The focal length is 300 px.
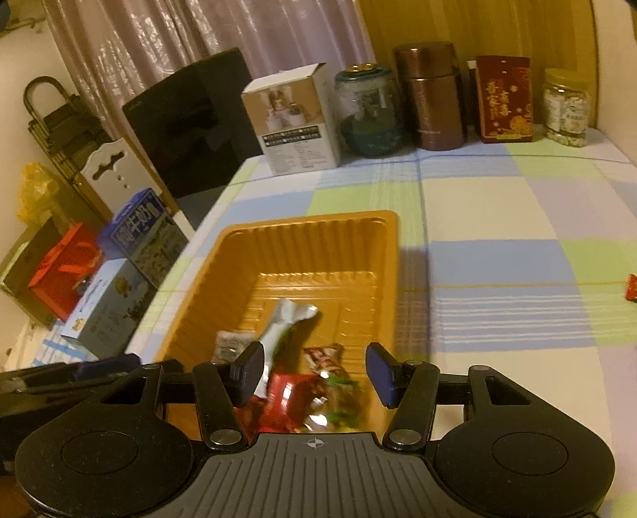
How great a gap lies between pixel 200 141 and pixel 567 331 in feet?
2.910

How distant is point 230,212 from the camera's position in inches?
21.33

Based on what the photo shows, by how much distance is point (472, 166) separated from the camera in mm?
441

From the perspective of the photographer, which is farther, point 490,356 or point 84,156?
point 84,156

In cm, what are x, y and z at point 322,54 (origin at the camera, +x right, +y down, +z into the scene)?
(2.2, -94.5, 118.6)

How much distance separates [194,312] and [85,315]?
1.816ft

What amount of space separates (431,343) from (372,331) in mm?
59

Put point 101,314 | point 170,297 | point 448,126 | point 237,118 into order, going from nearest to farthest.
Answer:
point 170,297, point 448,126, point 101,314, point 237,118

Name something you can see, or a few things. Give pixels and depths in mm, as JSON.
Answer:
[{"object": "blurry green-wrapped snack", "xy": [336, 401], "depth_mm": 231}]

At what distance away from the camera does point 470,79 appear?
429 millimetres

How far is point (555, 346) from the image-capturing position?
0.684 ft

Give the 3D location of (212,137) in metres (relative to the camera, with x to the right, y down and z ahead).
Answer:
(-0.288, -0.336, 0.759)

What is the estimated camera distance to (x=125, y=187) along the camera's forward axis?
117.9 centimetres

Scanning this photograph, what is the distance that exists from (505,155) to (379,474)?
54.9 cm

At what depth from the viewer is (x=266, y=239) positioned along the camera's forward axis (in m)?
0.360

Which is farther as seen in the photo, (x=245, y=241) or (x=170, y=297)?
(x=170, y=297)

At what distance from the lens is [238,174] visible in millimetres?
654

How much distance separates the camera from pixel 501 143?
0.467 meters
